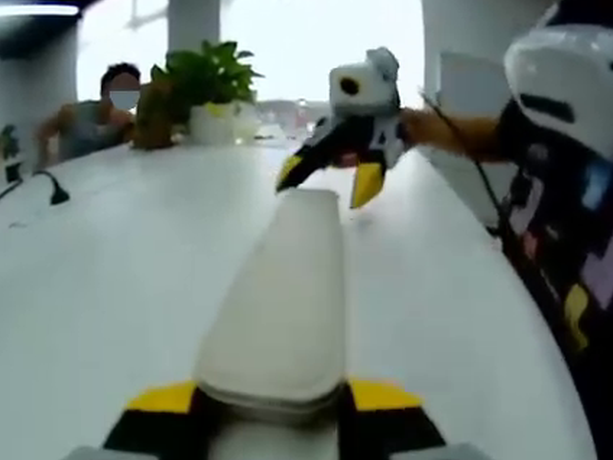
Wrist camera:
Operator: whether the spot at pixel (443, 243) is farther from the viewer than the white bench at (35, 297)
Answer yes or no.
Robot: Yes
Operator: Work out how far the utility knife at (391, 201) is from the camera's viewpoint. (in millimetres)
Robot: Can't see any utility knife
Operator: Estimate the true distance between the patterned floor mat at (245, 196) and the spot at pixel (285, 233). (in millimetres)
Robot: Not in the image
